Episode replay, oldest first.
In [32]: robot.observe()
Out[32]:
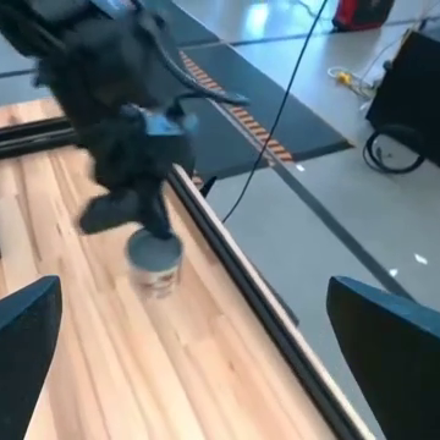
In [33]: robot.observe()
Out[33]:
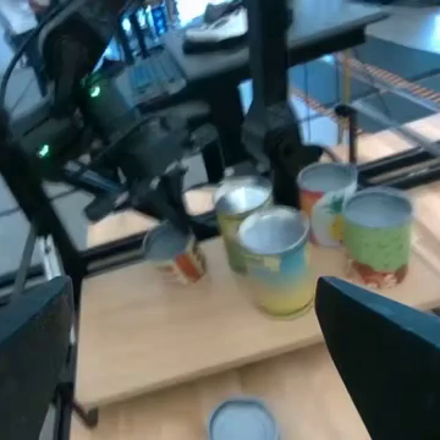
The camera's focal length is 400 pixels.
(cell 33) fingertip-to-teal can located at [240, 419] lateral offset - 6.1 cm right
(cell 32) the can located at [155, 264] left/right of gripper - left
